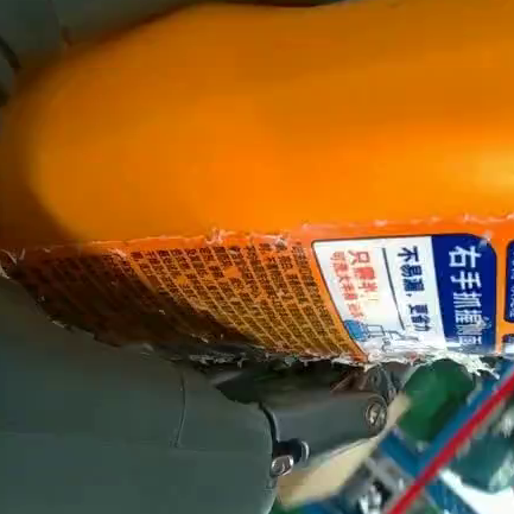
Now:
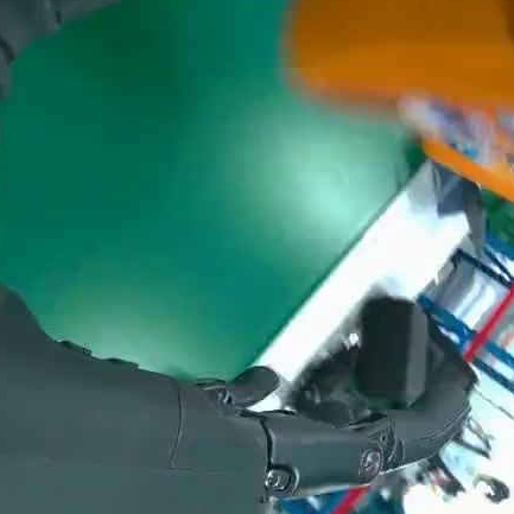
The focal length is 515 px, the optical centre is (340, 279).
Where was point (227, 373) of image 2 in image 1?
hidden
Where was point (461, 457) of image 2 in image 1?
out of view
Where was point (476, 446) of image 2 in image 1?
out of view
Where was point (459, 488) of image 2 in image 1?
out of view
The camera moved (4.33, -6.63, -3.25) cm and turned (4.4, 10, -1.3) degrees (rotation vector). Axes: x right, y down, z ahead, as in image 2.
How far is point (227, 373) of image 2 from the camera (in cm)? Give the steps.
In image 1: hidden, so can't triangulate
Depth ≈ 74.0 cm
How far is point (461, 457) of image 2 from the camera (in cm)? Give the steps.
In image 1: out of view, so can't triangulate
Depth ≈ 408.5 cm
